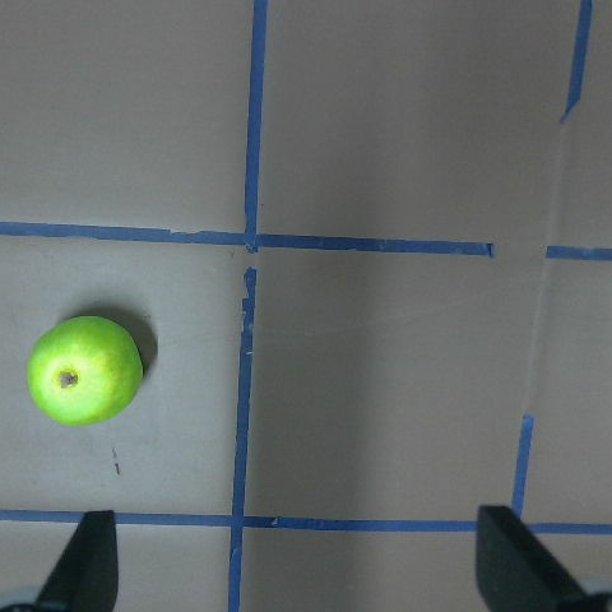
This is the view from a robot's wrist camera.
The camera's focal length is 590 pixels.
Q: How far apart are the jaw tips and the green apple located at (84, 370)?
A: Looks like 0.282 metres.
